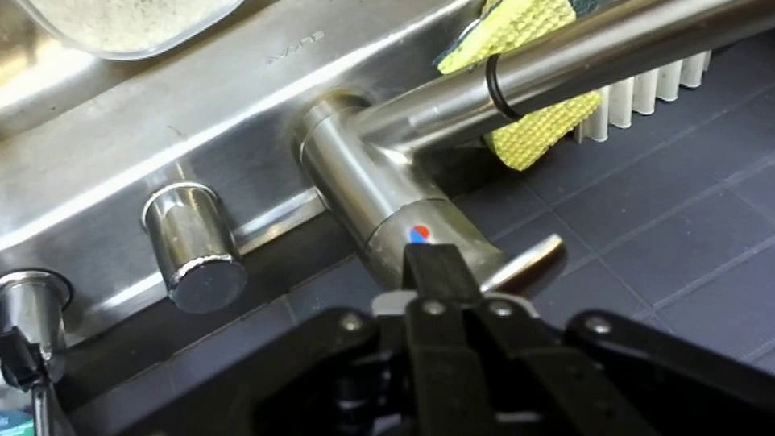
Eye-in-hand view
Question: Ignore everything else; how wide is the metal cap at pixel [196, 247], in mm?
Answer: My estimate is 42 millimeters.

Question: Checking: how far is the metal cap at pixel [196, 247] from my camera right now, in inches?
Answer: Its depth is about 12.1 inches.

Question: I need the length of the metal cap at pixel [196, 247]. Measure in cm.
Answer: About 7.7 centimeters, I think.

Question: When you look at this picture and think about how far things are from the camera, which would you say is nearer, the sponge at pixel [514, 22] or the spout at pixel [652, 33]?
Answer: That's the spout.

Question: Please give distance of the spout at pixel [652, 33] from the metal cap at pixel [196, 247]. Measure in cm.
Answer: Straight line: 22.1 centimeters.

